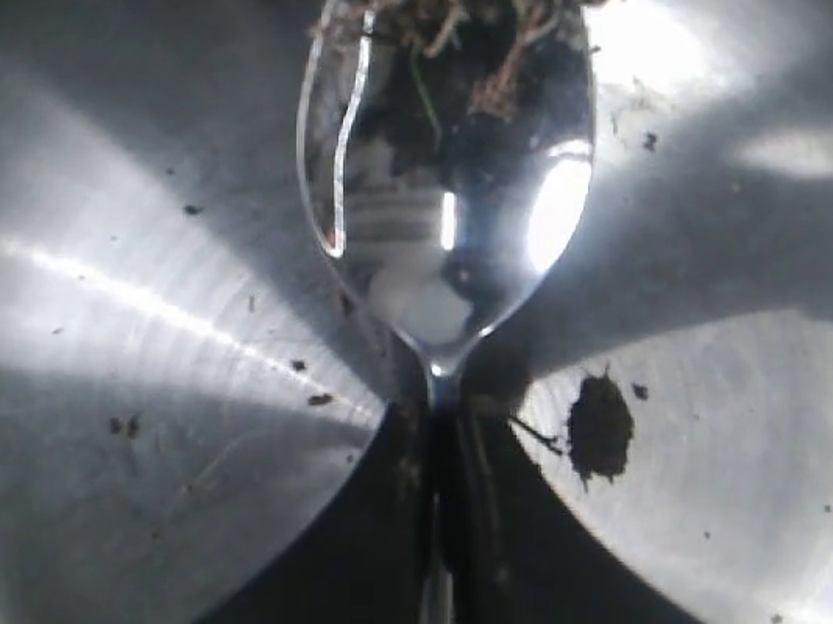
Query: Not the pixel distance, the real one: how far is the dark crumb at (599,421) from the spoon at (443,209)?
Result: approx 51 mm
Query: To pick up the dark crumb at (599,421), how wide is it across?
Result: Around 11 mm, I'd say.
Query: Along its longest axis, how long is the dark crumb at (599,421)?
Result: I'd say 18 mm.
